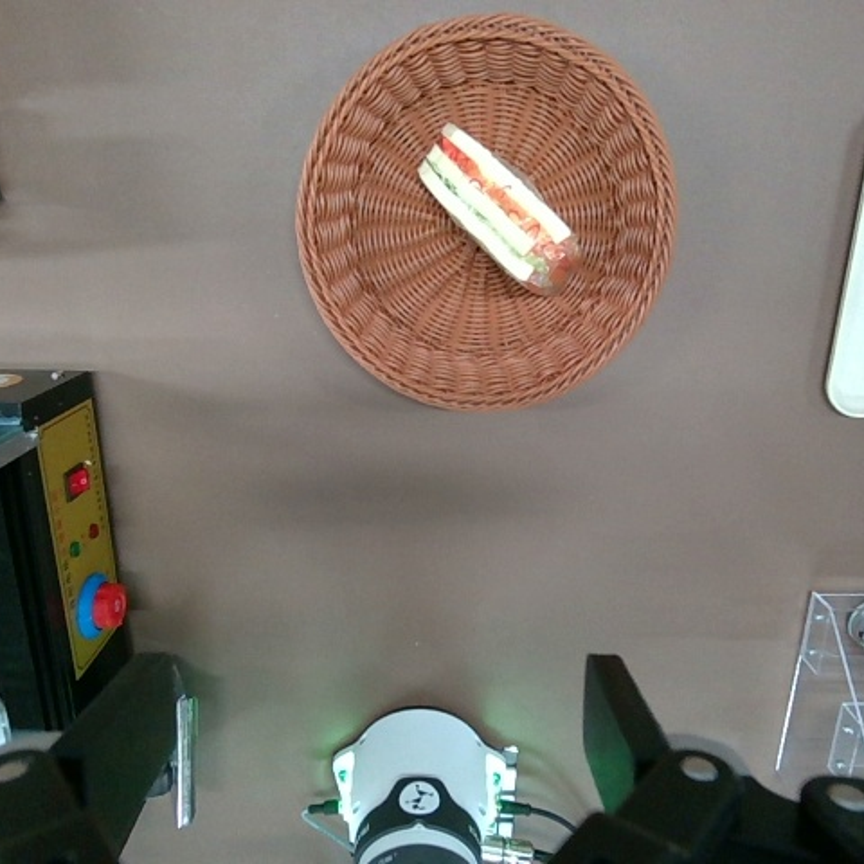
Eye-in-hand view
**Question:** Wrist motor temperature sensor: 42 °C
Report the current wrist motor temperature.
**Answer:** The wrist motor temperature is 42 °C.

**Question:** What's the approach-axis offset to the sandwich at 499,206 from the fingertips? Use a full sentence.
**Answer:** Depth-wise, along the approach, the sandwich at 499,206 lies in front of the fingers by 35.9 centimeters.

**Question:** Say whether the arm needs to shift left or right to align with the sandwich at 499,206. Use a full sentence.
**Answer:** From the hand's current position, the sandwich at 499,206 is to the right.

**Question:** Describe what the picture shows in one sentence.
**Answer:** A top-down view shows a wrapped sandwich in a round brown wicker basket on a grey-brown surface, with a black and yellow control box on the left, a clear plastic structure on the right, and a white robotic device and black gripper parts at the bottom.

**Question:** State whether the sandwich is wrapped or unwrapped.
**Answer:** Wrapped in clear packaging

